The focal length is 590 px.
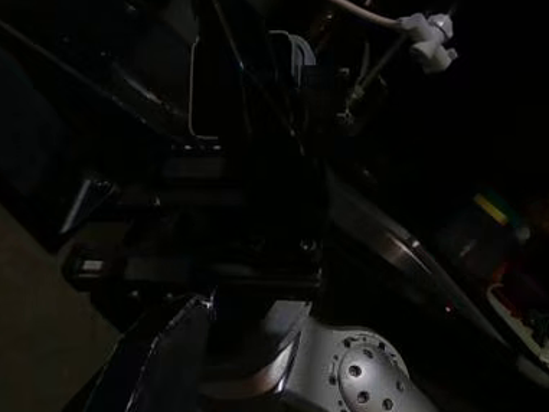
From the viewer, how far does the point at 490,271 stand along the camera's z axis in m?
1.006

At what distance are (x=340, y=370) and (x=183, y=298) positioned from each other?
5.97 inches

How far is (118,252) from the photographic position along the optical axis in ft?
0.621

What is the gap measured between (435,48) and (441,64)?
0.023m

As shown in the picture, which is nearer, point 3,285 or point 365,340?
point 365,340

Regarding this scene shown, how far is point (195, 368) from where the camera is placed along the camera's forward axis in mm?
102

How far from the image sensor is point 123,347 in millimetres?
87

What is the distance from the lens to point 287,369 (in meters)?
0.223

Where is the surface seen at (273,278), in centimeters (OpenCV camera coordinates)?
(0.0, 2.2, 17.7)

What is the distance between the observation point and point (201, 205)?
0.625ft

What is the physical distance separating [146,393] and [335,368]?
17.3 cm

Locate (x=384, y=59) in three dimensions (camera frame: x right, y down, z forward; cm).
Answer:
(16.3, -21.6, 87.8)

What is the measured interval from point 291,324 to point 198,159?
69 millimetres

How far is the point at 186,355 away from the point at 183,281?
0.276ft

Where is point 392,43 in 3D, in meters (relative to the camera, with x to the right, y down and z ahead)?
(0.170, -0.233, 0.852)

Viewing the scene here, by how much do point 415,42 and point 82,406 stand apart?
793 mm

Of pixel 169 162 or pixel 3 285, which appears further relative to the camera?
pixel 3 285

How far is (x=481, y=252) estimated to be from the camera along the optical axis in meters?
0.997

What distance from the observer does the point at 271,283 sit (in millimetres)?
176

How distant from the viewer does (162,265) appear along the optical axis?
0.185 metres
